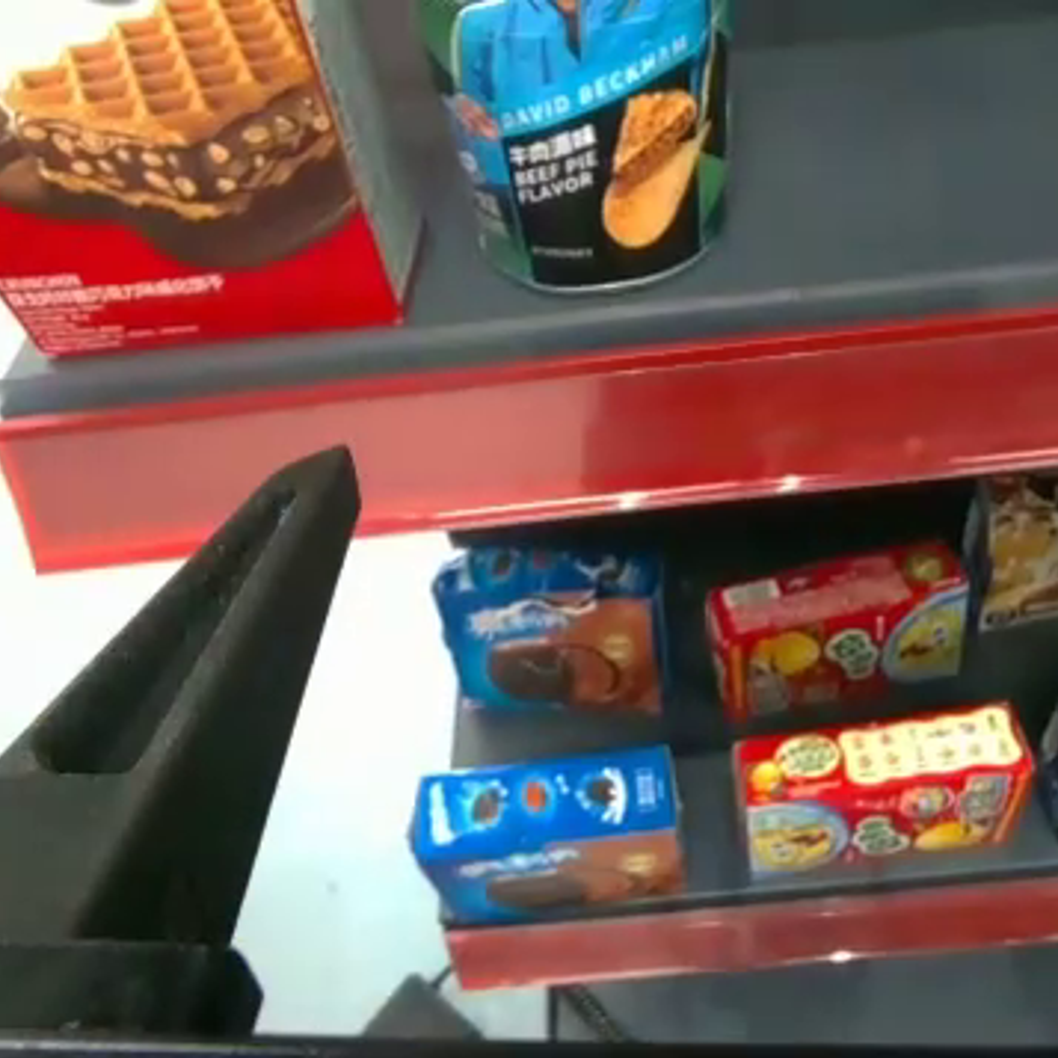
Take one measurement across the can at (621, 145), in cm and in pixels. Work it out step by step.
Real size ≈ 6.5 cm
Endpoints: (454, 145), (727, 145)
Apparent size = 727 - 454 = 273 px
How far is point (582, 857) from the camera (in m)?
0.501
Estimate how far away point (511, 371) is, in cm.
23.4
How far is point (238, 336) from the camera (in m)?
0.244
